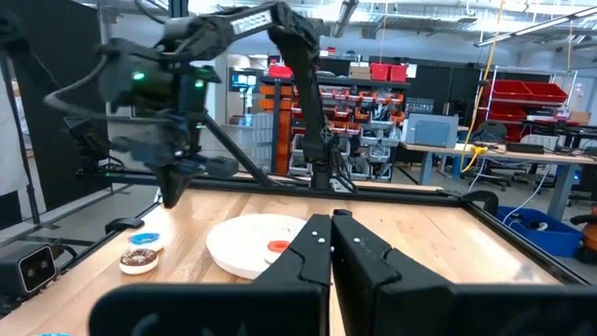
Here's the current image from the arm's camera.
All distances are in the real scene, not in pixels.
Kindly provide the distance between the spot at (x=243, y=50) and the spot at (x=166, y=46).
Answer:
The distance of the spot at (x=243, y=50) from the spot at (x=166, y=46) is about 428 cm.
closer to camera: the spot at (x=473, y=195) or the spot at (x=429, y=14)?
Answer:
Comparing how far the spot at (x=473, y=195) and the spot at (x=429, y=14) are from the camera, the nearer is the spot at (x=473, y=195).
Find the distance between the spot at (x=462, y=55) and the camera.
Answer:
The image puts the spot at (x=462, y=55) at a depth of 467 cm.
